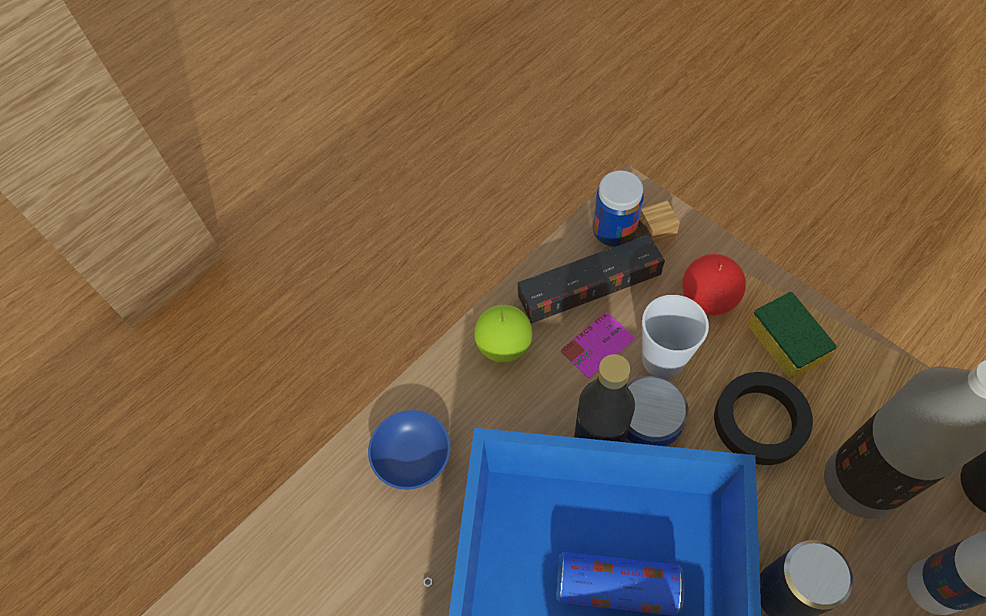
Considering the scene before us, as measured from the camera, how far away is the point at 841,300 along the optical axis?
1925 mm

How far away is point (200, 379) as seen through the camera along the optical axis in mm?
1898

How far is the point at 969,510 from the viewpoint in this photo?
932 mm

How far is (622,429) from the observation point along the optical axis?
863 mm

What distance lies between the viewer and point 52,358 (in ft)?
6.37

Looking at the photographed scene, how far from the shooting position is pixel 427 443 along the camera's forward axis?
0.99 metres

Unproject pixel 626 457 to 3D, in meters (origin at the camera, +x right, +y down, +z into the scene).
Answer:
(0.144, 0.162, 0.869)

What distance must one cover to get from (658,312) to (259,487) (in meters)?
1.13

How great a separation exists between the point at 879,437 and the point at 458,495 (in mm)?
466

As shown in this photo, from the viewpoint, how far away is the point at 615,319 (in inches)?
42.04

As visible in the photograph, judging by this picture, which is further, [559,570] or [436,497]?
[436,497]

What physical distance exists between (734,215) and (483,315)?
4.060 ft

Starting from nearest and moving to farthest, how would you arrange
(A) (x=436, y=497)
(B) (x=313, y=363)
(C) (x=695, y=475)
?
(C) (x=695, y=475) → (A) (x=436, y=497) → (B) (x=313, y=363)

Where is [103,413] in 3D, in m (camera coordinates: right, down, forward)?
(-0.904, 0.244, 1.868)

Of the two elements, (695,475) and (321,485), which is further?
(321,485)

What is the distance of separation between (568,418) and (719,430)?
183 millimetres

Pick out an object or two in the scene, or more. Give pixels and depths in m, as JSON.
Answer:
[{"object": "block", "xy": [659, 222], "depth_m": 1.092}, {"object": "sponge", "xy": [791, 335], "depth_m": 1.002}]

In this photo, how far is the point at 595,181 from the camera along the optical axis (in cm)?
212.5
